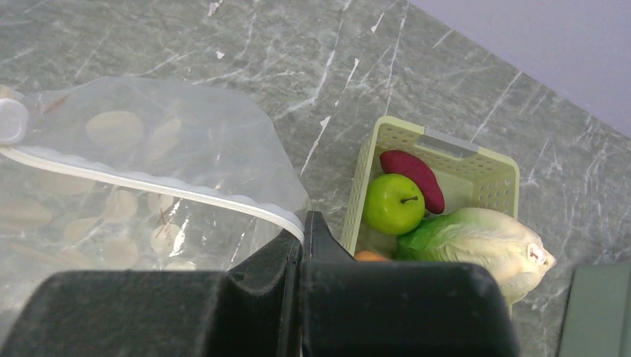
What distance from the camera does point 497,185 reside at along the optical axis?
0.453m

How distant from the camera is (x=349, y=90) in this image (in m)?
0.494

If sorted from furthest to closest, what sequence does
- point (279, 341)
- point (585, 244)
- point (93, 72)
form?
point (585, 244) → point (93, 72) → point (279, 341)

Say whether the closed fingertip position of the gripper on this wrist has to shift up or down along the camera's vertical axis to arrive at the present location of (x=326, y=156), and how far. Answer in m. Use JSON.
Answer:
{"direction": "up", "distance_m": 0.048}

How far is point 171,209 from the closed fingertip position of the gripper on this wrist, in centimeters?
26.7

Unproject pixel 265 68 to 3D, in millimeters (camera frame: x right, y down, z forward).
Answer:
(-82, -158, 470)

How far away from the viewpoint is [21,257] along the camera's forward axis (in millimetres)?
349

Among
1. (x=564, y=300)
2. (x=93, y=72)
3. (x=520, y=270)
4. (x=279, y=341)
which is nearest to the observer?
(x=279, y=341)

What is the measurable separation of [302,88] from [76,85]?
29.2 centimetres

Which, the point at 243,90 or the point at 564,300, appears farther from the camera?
the point at 564,300

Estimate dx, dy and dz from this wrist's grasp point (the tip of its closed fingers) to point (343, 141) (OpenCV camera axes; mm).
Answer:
(38, -70, 322)

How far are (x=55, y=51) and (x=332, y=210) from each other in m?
0.412

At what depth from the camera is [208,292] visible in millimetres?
32

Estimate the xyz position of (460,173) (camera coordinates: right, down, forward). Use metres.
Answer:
(0.210, -0.005, 0.486)

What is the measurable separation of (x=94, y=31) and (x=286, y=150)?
0.981 feet

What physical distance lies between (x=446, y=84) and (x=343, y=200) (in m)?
0.275

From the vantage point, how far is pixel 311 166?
451mm

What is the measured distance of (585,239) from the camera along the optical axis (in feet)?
1.745

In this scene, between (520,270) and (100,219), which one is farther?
(100,219)

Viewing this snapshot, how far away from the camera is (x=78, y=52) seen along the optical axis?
16.31 inches

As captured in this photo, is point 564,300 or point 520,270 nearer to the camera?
point 520,270

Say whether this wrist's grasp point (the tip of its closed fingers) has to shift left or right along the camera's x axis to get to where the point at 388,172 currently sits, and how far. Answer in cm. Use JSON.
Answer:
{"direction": "right", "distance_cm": 9.8}

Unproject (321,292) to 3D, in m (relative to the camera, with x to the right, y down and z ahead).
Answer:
(0.000, 0.012, 0.032)

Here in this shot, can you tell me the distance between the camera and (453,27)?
57.3 centimetres

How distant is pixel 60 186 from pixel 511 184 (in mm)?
552

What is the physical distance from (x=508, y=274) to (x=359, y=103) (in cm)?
30.4

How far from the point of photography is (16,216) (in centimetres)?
35.4
